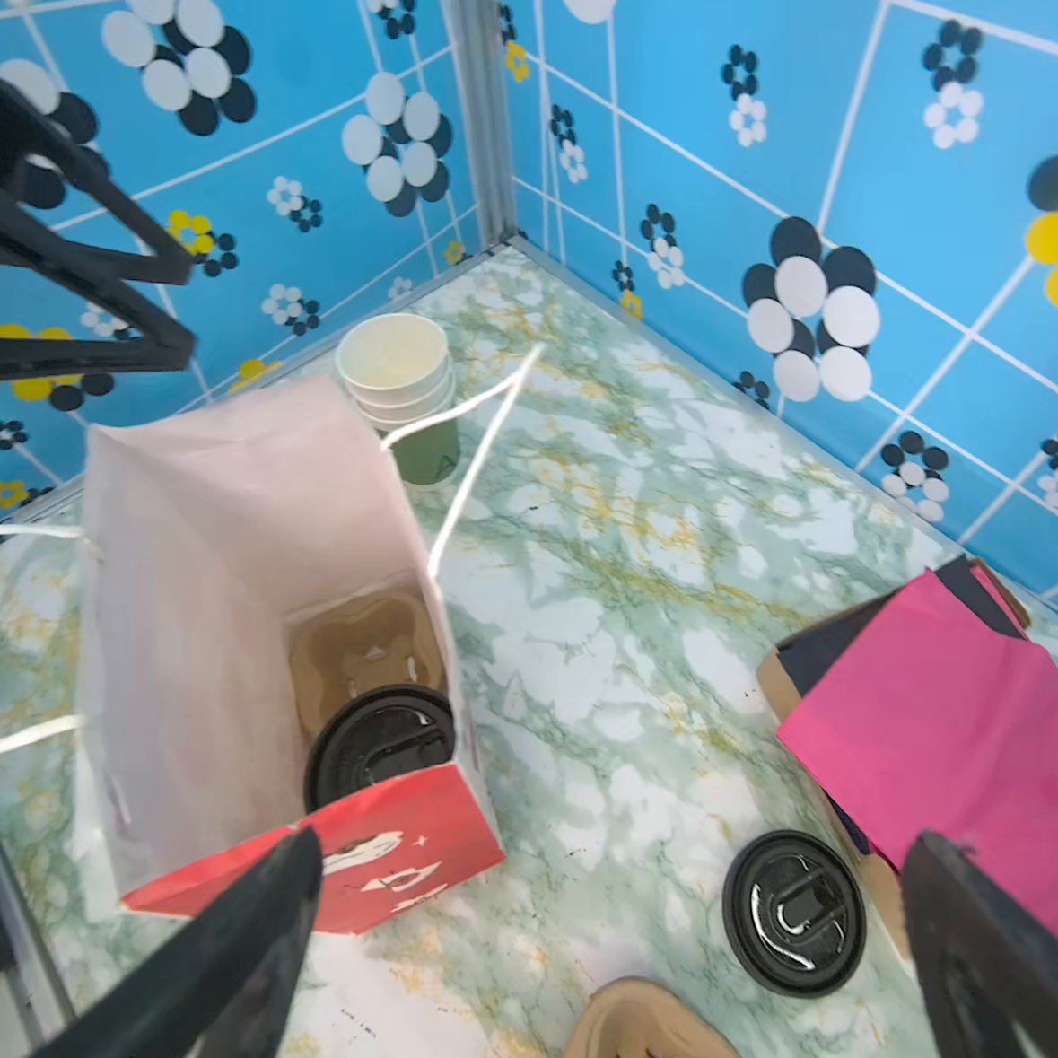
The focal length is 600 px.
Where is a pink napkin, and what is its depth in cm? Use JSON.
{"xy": [946, 734], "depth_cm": 43.4}
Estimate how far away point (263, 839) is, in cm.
20.1
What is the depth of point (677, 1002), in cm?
33.5
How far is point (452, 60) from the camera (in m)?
0.686
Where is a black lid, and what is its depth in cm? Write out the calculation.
Location: (790, 891)
Edge pixels: (723, 913), (864, 913)
Size in the image = 864 − 723 = 141 px
Physical size ≈ 8.7 cm
Distance = focal length × physical size / size in the image = 600 × 8.7 / 141 = 37.0 cm
